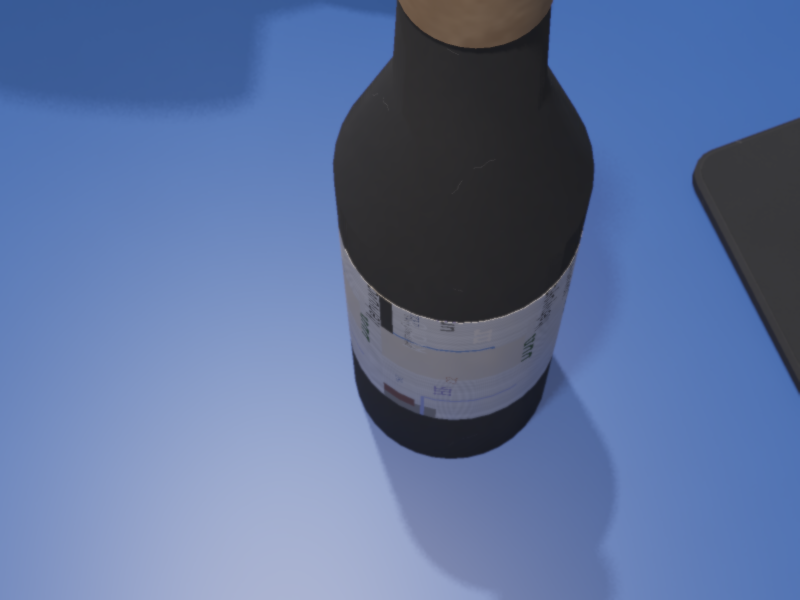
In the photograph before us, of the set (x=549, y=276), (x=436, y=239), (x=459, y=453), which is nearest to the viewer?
(x=436, y=239)

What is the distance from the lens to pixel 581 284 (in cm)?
49.7

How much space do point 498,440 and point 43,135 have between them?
0.183m

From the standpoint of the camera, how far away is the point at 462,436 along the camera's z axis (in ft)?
1.492

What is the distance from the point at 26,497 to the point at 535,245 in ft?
0.671

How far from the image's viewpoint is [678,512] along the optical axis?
1.540 feet

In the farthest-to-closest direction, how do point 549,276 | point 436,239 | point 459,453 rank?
point 459,453 > point 549,276 > point 436,239

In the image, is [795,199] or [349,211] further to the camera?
[795,199]

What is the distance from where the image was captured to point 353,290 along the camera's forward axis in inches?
15.44

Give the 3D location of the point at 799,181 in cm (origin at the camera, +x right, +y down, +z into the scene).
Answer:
(12.8, -3.8, 50.1)

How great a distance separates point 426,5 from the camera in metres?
0.276

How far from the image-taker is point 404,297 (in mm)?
363

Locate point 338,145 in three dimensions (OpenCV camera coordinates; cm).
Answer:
(-1.4, -3.5, 35.8)

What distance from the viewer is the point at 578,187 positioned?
34.7 centimetres

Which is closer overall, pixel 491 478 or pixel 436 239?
pixel 436 239

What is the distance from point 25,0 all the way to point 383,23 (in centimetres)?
12.3

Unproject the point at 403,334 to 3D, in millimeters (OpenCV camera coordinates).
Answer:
(1, 9, 386)

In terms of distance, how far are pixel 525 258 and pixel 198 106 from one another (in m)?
0.208

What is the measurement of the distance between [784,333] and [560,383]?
0.231 ft

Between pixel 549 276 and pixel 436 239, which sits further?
pixel 549 276

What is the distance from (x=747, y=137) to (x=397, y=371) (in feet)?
0.536

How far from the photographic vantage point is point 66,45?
1.743 ft

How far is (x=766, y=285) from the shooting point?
0.487 meters
